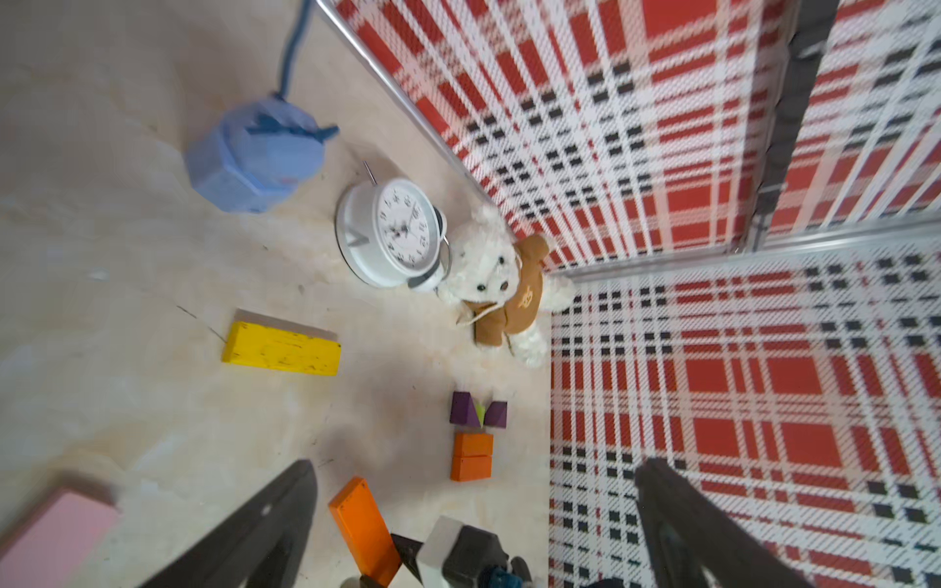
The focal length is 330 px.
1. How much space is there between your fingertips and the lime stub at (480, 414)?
43.5 centimeters
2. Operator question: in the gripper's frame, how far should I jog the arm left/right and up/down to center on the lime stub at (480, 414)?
0.9 centimeters right, then 30.1 centimeters down
